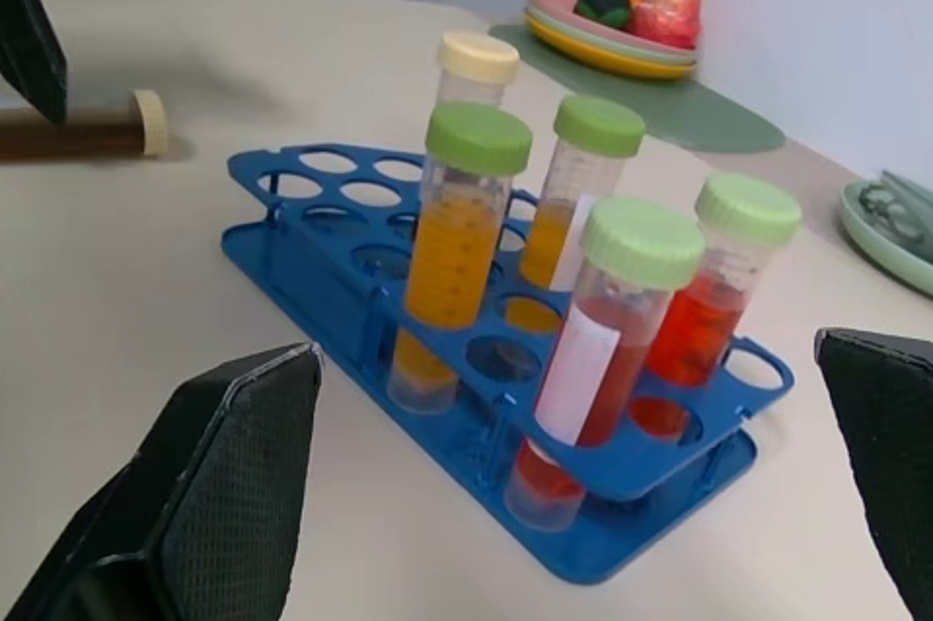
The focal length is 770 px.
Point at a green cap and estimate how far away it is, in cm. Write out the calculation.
Pixel: (641, 242)
Edge pixels: (589, 222), (695, 264)
Size in pixels = sqrt((695 - 589)^2 + (264 - 222)^2) = 114 px
Actual size ≈ 3.1 cm
Distance from the camera = focal length * actual size / size in pixels = 770 * 3.1 / 114 = 20.9 cm
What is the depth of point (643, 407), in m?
0.275
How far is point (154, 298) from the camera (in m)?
0.327
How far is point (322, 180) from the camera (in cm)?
34.9
